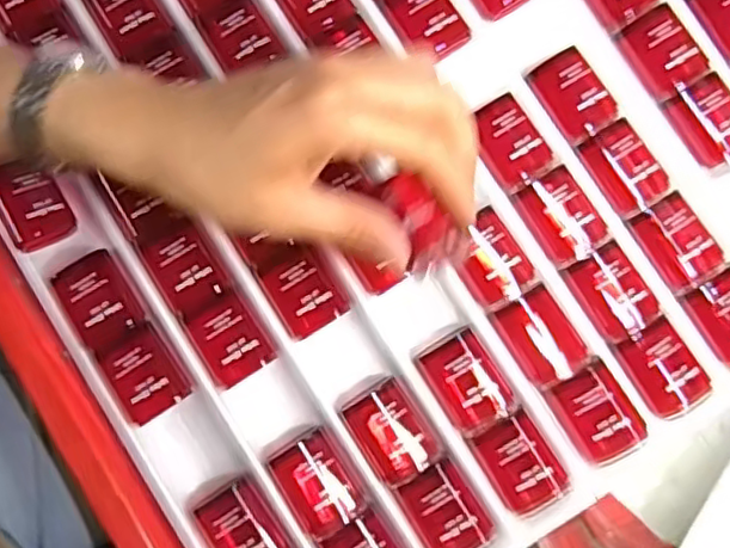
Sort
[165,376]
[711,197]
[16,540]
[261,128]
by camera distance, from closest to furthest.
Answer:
[261,128], [165,376], [711,197], [16,540]

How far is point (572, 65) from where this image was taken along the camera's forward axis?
1.216ft

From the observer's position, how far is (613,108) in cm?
37.4

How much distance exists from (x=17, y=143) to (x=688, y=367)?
1.021 ft

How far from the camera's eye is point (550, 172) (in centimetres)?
37.0

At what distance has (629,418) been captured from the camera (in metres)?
0.359

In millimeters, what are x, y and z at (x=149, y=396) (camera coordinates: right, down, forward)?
(-99, 55, 340)

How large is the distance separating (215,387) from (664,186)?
0.773 ft

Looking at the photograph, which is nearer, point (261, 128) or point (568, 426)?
point (261, 128)

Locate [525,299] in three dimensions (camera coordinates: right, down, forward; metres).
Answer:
(0.074, 0.011, 0.364)

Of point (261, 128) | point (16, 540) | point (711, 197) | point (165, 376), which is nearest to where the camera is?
point (261, 128)

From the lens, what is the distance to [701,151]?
0.386 metres

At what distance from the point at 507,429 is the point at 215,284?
0.150m

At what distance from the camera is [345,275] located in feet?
1.188

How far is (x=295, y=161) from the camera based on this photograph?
0.257 meters

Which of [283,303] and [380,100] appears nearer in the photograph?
[380,100]

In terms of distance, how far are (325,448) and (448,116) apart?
165 mm

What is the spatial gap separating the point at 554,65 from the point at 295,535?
0.835 ft

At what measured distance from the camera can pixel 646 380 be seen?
37.1 centimetres

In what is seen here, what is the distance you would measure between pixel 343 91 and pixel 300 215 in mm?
50

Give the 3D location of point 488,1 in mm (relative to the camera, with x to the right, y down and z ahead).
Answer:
(62, -139, 378)

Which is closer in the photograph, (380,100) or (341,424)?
(380,100)

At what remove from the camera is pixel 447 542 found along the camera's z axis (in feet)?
1.157
